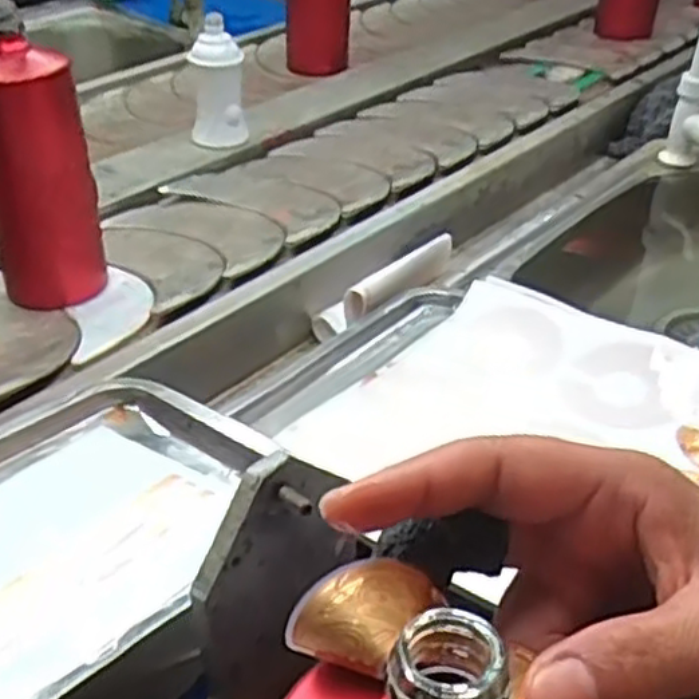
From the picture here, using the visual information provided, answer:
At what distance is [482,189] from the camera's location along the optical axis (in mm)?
913

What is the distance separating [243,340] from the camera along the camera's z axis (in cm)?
74.2

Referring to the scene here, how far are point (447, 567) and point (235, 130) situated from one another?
0.792m

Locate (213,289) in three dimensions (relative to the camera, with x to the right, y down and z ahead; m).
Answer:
(-0.111, -0.047, 0.727)

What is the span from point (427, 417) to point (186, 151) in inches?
18.99

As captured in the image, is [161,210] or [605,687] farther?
[161,210]

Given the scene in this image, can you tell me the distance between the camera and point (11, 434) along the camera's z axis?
51.4 cm

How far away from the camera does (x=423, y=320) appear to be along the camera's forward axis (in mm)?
709

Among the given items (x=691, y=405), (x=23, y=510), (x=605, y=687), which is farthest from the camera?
(x=691, y=405)

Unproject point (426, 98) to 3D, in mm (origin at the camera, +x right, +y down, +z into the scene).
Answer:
(90, -294, 1102)

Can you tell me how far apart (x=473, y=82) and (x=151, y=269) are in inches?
22.44

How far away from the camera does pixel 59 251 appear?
700mm

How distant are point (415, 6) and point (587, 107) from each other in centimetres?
55.1

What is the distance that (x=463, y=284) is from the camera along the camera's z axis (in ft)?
2.498

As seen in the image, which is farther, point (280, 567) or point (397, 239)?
point (397, 239)

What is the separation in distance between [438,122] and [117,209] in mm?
400

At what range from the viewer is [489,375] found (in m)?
0.668

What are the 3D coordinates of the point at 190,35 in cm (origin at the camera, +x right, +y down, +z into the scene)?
(-25.1, -48.6, 144.5)

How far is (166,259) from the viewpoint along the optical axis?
0.783 metres

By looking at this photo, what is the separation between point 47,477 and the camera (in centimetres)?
48.7

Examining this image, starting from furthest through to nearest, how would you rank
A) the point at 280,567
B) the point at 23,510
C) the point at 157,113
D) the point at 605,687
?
the point at 157,113 > the point at 23,510 > the point at 280,567 > the point at 605,687

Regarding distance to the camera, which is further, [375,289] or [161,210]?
[161,210]

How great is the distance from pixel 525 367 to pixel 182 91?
0.714 metres
